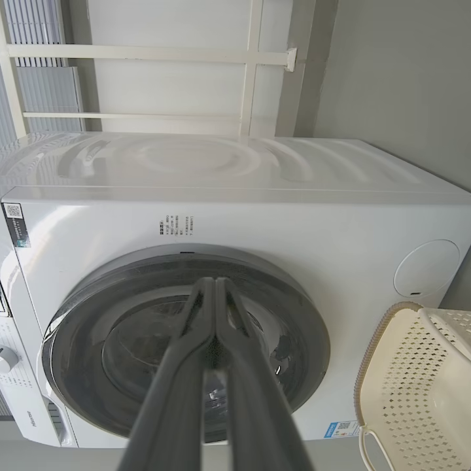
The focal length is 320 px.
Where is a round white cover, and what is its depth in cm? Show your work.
Position in the image: (426, 268)
Edge pixels: (399, 292), (456, 246)
Span in pixels = √((456 - 399)² + (292 - 246)²) = 73 px
True span ≈ 9.9 cm
Distance = focal length × true span / span in pixels = 320 × 9.9 / 73 = 43.4 cm
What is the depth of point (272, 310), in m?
0.427
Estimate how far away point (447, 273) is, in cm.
45.7
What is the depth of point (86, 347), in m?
0.475
